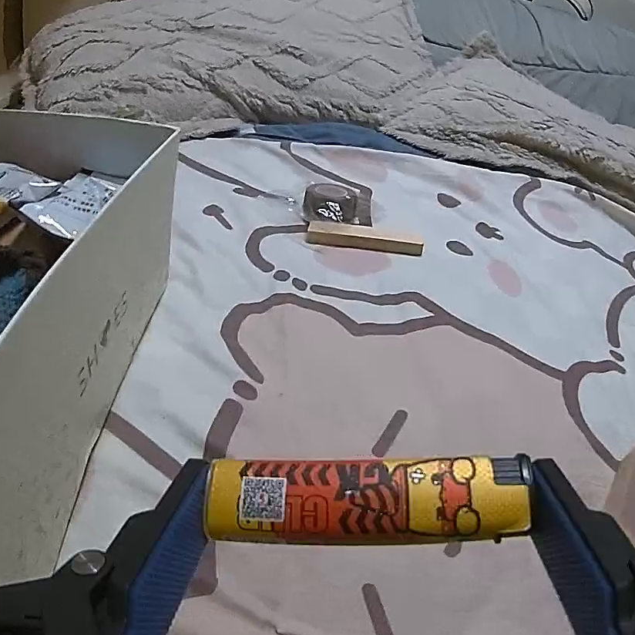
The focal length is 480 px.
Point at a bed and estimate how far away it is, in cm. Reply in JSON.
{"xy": [446, 308], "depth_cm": 34.4}
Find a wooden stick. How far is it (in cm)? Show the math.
Position in the image: (367, 239)
Endpoints: (307, 231), (423, 245)
Span in the image = √((423 - 307)² + (245 - 231)²) = 117 px
True span ≈ 9.7 cm
Distance = focal length · true span / span in the image = 480 · 9.7 / 117 = 39.8 cm
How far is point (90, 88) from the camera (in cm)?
40.1
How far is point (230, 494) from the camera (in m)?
0.103
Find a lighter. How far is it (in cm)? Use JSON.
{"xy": [371, 499], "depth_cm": 10.2}
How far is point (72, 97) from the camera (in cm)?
39.5
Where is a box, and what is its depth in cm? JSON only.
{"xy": [63, 308], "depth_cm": 14.9}
